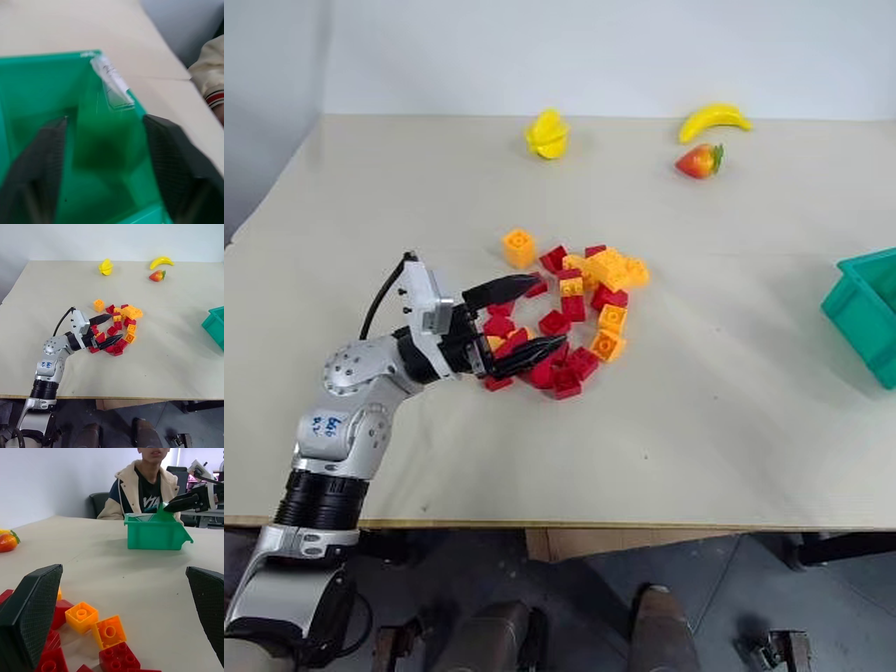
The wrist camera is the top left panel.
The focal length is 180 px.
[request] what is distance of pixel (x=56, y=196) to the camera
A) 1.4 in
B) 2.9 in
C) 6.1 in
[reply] B
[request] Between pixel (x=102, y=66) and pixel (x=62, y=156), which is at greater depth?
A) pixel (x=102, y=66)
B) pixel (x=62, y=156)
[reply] A
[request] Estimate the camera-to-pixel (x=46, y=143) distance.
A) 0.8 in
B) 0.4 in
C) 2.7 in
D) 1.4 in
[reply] C
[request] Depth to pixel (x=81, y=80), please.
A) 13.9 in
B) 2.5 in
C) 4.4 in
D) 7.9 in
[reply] D
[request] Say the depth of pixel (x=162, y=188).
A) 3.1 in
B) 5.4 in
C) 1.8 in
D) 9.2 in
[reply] A
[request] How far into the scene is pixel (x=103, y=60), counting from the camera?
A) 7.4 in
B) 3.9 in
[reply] A
